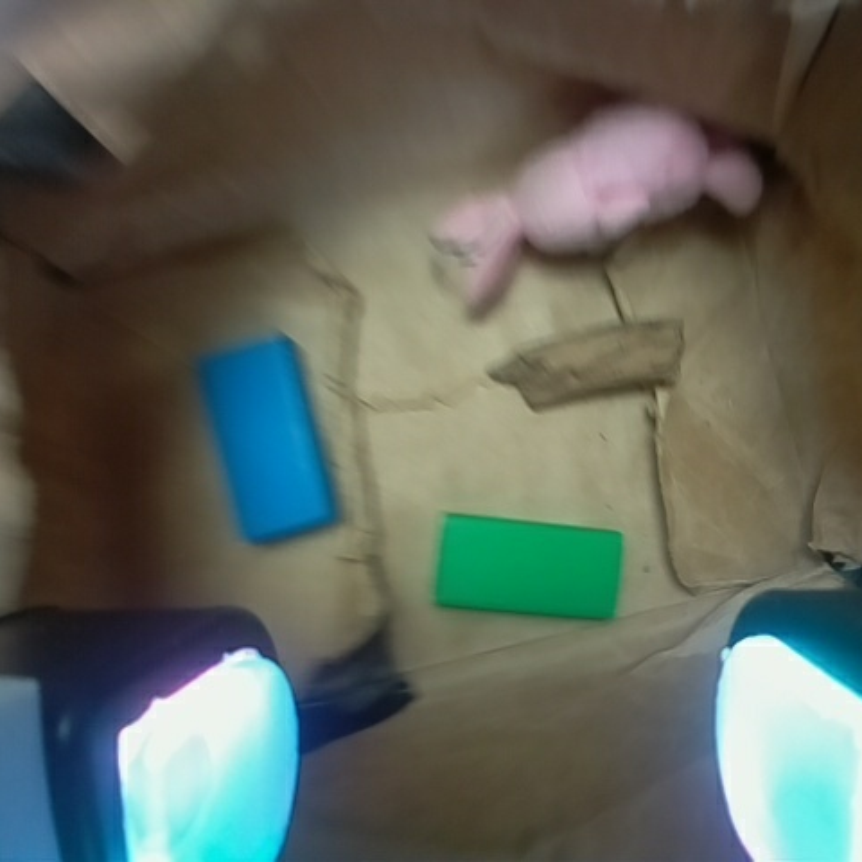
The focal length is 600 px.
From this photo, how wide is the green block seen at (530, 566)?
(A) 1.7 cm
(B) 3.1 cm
(B)
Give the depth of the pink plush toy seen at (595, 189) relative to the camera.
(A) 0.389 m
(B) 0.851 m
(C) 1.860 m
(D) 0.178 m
(D)
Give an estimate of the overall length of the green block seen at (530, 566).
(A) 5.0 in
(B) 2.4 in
(B)
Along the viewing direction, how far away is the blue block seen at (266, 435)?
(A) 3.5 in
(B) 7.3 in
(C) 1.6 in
(B)
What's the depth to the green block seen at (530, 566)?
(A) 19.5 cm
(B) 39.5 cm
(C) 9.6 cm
(A)
